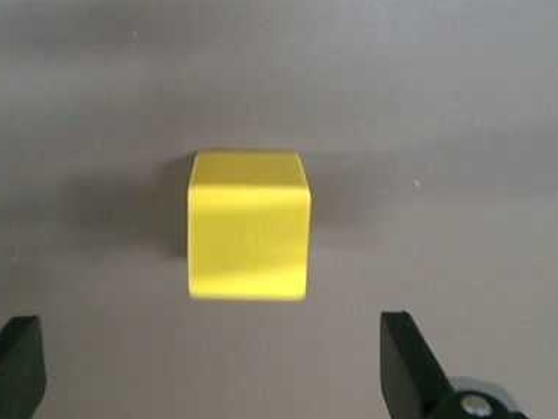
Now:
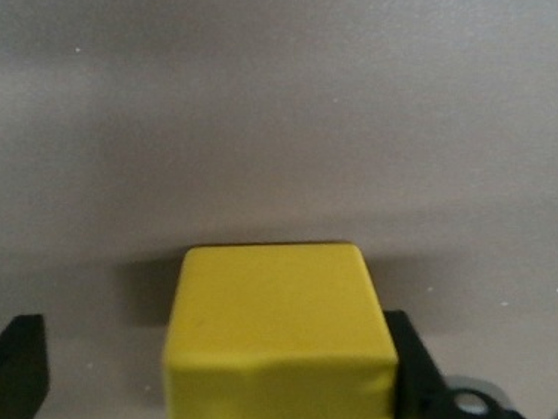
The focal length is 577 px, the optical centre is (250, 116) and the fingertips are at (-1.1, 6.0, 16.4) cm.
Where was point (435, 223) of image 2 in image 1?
[347, 141]
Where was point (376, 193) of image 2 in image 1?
[310, 121]
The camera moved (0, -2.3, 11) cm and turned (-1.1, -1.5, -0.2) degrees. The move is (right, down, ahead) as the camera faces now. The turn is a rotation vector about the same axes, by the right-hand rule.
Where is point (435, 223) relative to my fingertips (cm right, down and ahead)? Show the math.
In image 1: (347, 141)
Lens distortion: small
Corrected for the turn = (347, 141) rotated by (1.1, 1.5, 0.2) degrees = (362, 130)
Shift in y = 130 - 223 = -93 px
Pixels from centre = 130 - 116 = 14 px
Depth = (focal length · move down - pixels from centre · move ahead) / shift = (577 · (-2.3) - 14 · 11) / (-93) = (-1327.1 - 154) / (-93) = -1481.1 / (-93) = 15.9 cm
Right of the camera = (x - centre x) · depth / focal length = (435 - 250) · 15.9 / 577 = 5.1 cm
Down from the camera = (y - centre y) · depth / focal length = (223 - 116) · 15.9 / 577 = 2.9 cm
From the fingertips = (right, down, depth) - fingertips = (5.1, 2.9, 15.9) - (-1.1, 6.0, 16.4) = (6.2, -3.1, -0.5) cm
Would closing now pinch that exact spot? no
